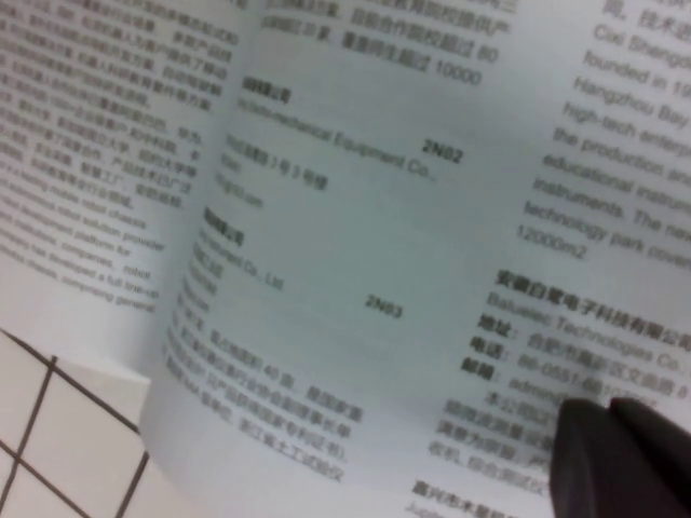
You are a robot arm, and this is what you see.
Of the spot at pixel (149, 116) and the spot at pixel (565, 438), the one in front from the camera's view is the spot at pixel (565, 438).
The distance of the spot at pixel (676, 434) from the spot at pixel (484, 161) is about 5.9 cm.
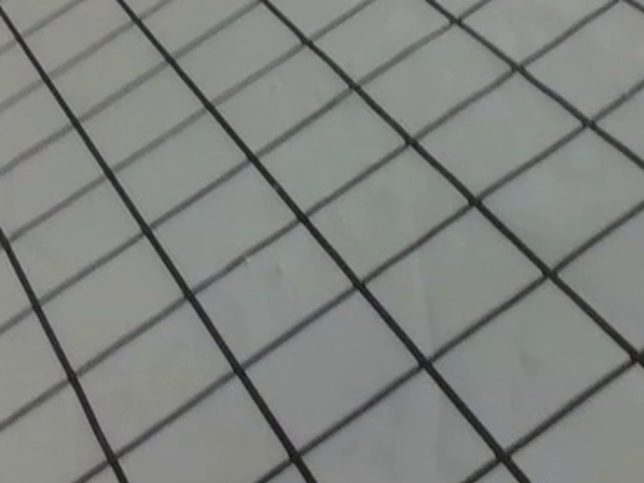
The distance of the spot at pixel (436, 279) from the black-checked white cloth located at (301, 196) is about 6.7 cm.
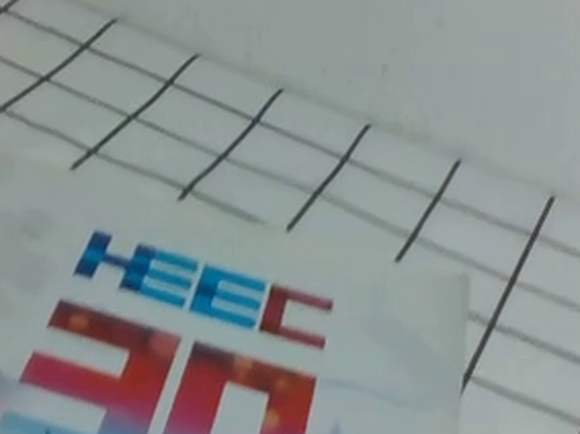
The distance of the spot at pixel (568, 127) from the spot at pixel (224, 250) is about 19.6 cm.
